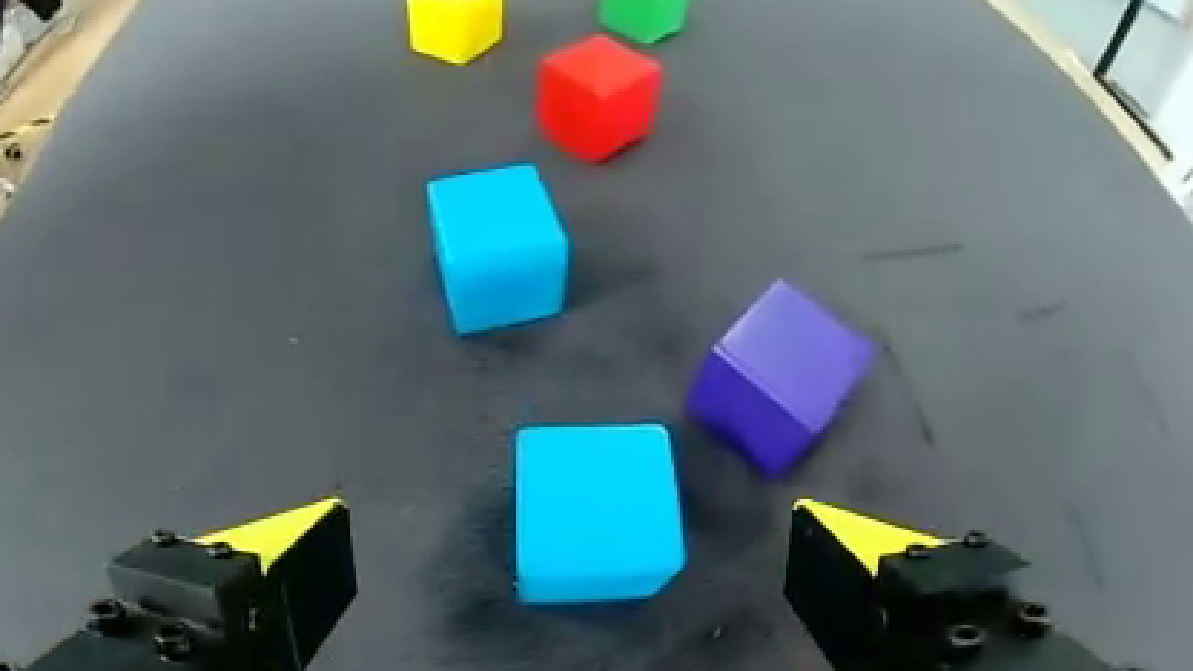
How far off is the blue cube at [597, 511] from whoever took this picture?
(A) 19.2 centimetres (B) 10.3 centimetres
B
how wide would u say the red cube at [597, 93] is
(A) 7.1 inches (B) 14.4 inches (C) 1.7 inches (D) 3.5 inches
C
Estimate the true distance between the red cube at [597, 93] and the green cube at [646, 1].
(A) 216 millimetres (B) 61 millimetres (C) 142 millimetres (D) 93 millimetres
D
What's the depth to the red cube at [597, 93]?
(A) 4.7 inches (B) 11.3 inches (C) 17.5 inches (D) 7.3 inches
D
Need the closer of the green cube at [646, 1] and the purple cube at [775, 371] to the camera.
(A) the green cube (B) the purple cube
B
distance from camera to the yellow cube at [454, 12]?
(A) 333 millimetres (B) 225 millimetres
B
